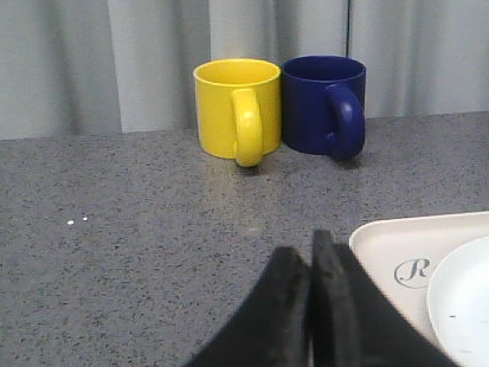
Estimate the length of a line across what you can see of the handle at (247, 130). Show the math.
True size: about 7.3 cm
Edge pixels: (246, 89), (248, 166)
Size in pixels = sqrt((248 - 246)^2 + (166 - 89)^2) = 77 px
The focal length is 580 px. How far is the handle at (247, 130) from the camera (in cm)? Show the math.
Depth = focal length * true size / size in pixels = 580 * 7.3 / 77 = 55.0 cm
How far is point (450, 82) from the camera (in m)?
0.69
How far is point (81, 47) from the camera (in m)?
0.65
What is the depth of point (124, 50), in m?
0.61
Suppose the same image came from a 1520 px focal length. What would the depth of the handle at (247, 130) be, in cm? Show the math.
Depth = focal length * true size / size in pixels = 1520 * 7.3 / 77 = 144.1 cm
